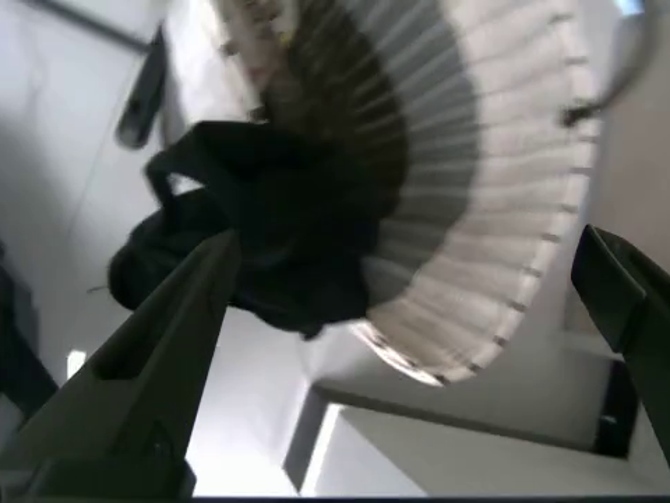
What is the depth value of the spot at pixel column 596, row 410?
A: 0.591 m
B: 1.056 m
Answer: B
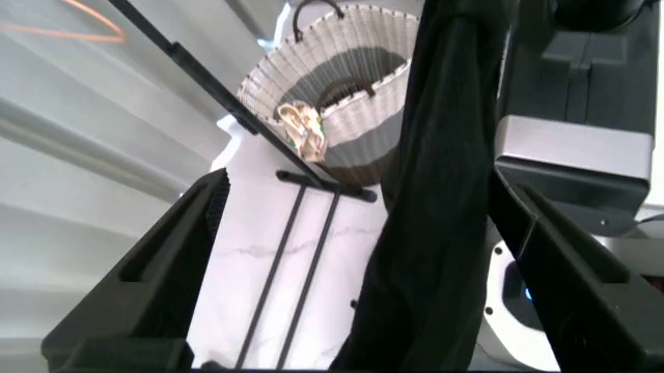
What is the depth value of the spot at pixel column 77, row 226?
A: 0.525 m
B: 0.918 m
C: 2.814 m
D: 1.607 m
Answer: B
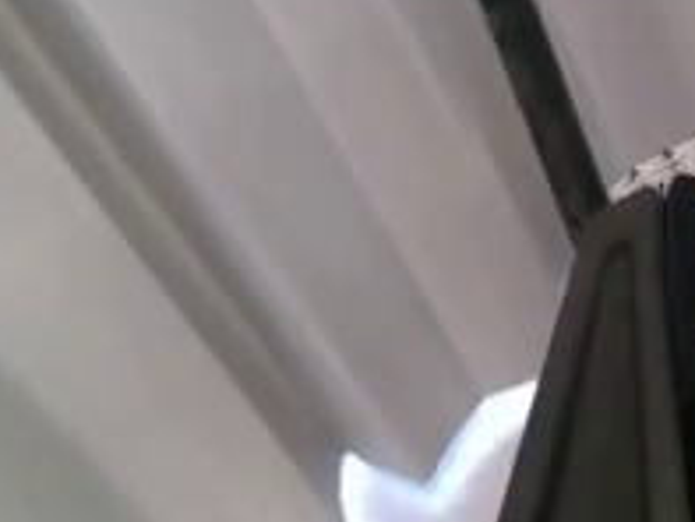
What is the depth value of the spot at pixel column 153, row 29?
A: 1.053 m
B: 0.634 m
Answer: A
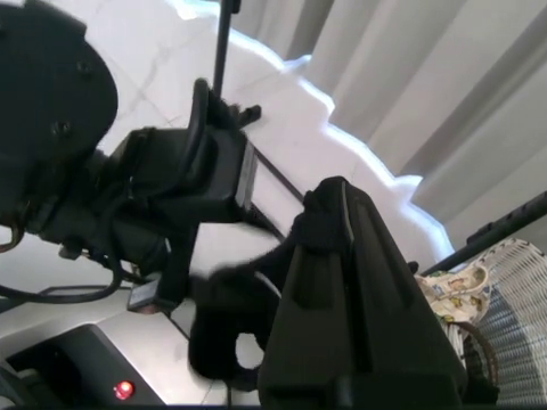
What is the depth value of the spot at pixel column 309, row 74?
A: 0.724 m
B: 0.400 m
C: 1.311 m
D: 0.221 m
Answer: C
